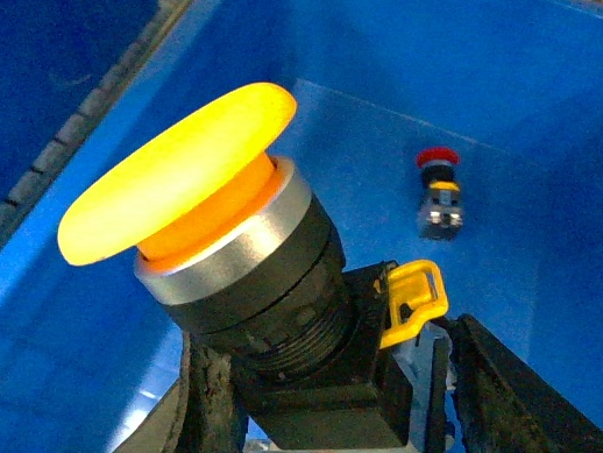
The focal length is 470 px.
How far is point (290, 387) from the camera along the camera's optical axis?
0.256ft

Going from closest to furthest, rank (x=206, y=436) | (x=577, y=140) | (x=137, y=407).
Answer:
(x=206, y=436), (x=137, y=407), (x=577, y=140)

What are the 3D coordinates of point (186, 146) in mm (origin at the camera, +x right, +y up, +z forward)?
(-17, 12, 70)

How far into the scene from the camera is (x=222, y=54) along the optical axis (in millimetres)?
334

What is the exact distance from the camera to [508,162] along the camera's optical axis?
466 mm

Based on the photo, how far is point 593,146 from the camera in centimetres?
40.3

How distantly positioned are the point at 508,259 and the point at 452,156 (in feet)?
0.350

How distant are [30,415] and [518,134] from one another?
1.479ft

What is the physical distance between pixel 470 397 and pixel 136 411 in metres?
0.278

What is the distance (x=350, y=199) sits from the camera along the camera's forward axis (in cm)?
42.8

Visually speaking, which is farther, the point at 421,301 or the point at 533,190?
the point at 533,190

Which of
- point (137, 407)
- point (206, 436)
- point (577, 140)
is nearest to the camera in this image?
point (206, 436)

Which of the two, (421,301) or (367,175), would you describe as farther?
(367,175)

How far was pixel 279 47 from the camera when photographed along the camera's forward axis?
0.446 meters

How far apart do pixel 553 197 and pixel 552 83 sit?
0.360 feet

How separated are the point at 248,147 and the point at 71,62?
43.7cm

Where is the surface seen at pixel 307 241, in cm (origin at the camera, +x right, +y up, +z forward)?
(0.1, -0.2, 7.3)

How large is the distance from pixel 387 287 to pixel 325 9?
389 millimetres

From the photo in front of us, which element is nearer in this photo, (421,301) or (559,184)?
(421,301)

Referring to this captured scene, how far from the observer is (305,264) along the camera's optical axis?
2.85 inches

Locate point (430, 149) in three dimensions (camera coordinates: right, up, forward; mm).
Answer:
(121, 72, 434)

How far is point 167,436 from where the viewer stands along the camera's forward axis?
0.221ft

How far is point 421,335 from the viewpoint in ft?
0.297
